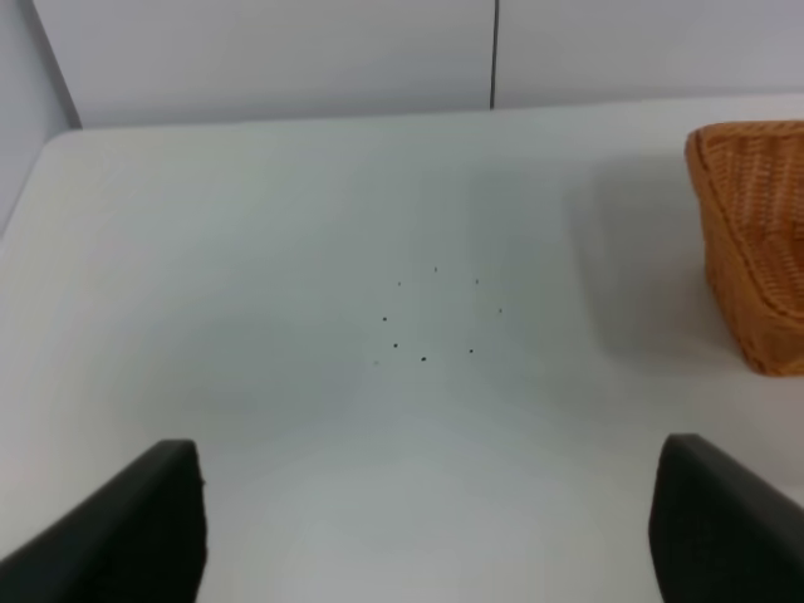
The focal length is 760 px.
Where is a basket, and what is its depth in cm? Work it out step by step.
Position in the image: (754, 214)
Endpoints: (744, 122), (744, 357)
Size in the image = 357 - 122 = 235 px
True size ≈ 16.4 cm
Depth = focal length · true size / size in the image = 760 · 16.4 / 235 = 53.0 cm
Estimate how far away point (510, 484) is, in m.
0.456
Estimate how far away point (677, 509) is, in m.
0.108
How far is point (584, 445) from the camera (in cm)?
47.2
